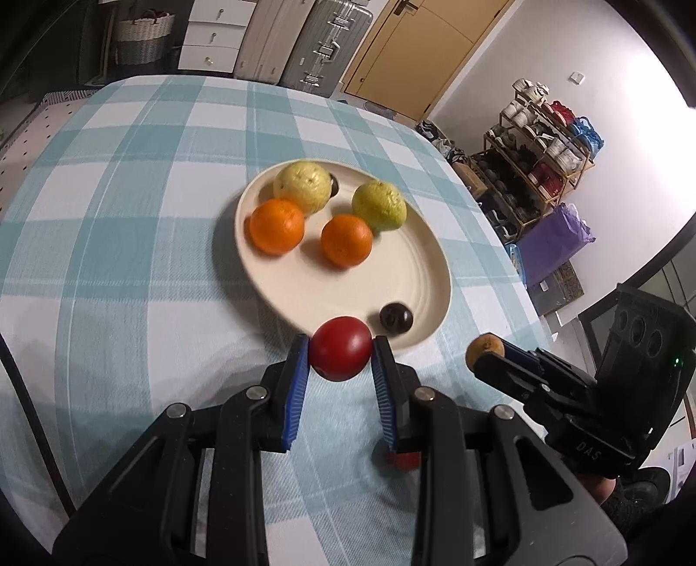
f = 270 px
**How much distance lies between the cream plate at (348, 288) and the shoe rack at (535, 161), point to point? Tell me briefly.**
About 1.897 metres.

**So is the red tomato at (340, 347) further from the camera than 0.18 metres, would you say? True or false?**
false

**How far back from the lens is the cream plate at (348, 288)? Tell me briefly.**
The camera is 0.233 metres from the cream plate at (348, 288).

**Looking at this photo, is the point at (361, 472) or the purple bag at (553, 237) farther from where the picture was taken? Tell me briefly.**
The purple bag at (553, 237), by depth.

